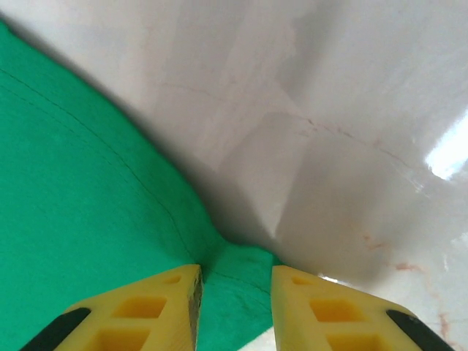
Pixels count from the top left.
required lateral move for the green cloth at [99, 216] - left
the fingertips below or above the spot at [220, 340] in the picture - above
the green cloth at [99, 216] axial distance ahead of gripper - 2.5 cm
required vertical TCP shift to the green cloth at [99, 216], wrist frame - 0.7 cm up
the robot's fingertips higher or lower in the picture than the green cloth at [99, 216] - lower
